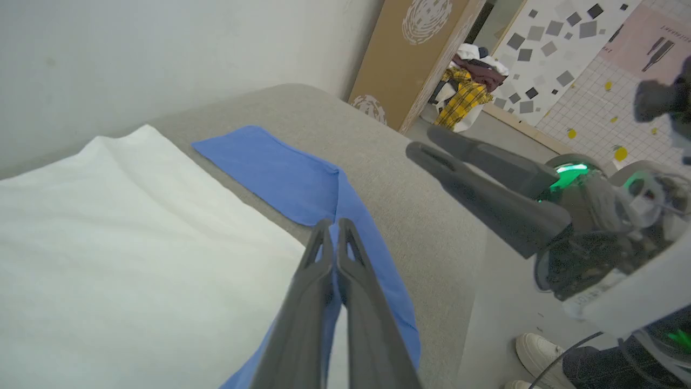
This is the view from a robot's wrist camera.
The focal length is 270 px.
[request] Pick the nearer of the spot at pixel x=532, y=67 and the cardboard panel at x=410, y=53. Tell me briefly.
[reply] The cardboard panel at x=410, y=53 is closest.
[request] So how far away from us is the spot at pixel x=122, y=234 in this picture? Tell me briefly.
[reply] Maybe 9 inches.
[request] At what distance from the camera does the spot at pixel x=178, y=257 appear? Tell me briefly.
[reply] It's 9 inches away.
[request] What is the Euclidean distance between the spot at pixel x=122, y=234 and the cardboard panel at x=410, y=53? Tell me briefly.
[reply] I'd say 36 inches.
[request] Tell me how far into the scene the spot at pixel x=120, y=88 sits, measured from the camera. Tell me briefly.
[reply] That's 16 inches.
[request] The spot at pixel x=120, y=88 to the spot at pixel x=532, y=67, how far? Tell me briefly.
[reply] The distance is about 85 inches.
